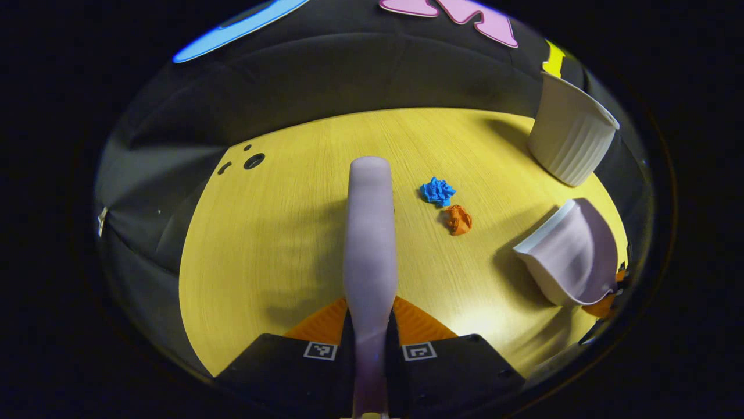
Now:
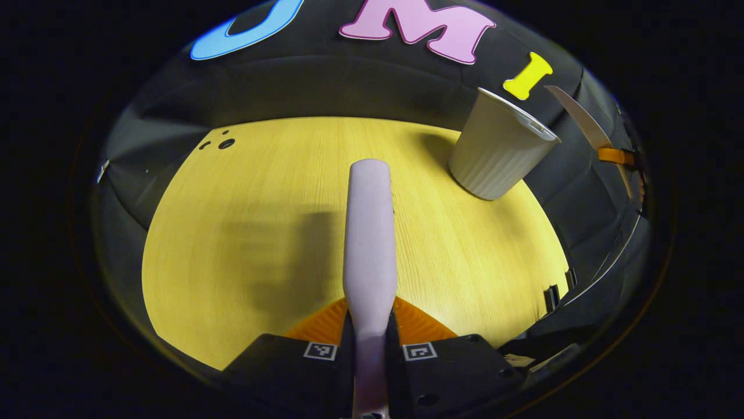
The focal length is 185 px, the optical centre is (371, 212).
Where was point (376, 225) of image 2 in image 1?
moved
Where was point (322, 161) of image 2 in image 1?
hidden
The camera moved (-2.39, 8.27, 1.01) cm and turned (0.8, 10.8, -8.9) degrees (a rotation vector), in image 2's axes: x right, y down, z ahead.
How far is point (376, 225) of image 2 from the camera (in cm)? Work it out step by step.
Same point in image 1: it moved, so can't triangulate
Depth by eye ≈ 11.8 cm
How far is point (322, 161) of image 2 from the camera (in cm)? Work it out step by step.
Same point in image 1: hidden, so can't triangulate
Depth by eye ≈ 29.7 cm
